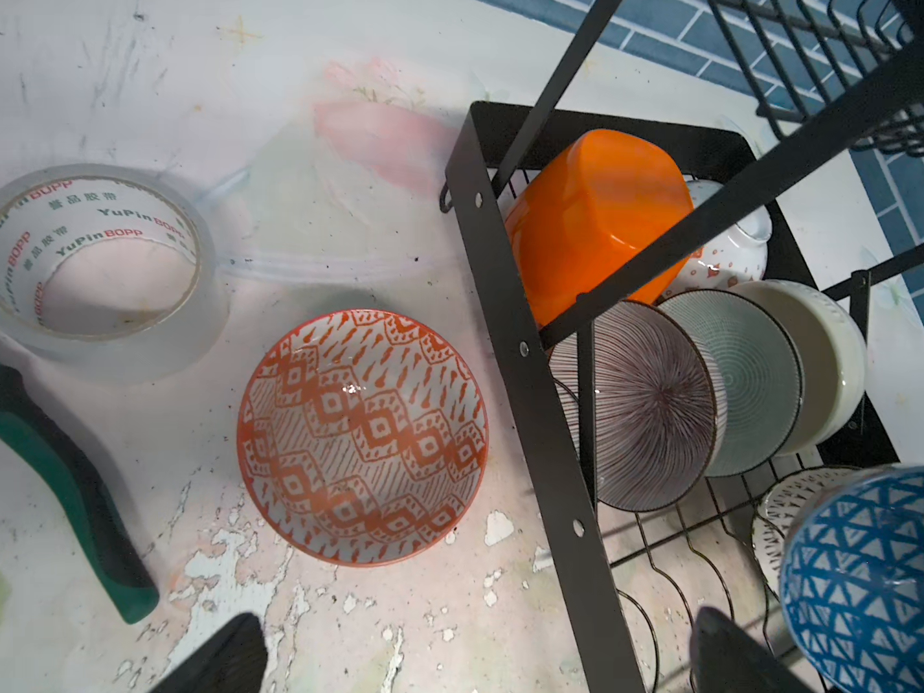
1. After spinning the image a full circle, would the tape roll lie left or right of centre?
left
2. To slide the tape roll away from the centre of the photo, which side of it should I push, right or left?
right
